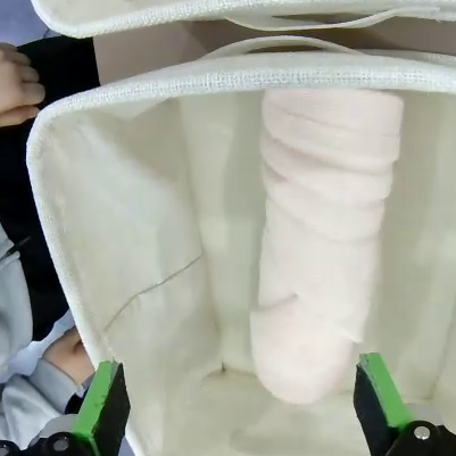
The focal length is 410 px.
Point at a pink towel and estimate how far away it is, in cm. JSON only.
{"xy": [330, 141], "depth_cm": 18.5}
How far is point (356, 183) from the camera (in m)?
0.196
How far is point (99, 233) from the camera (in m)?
0.218
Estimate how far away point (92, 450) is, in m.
0.099
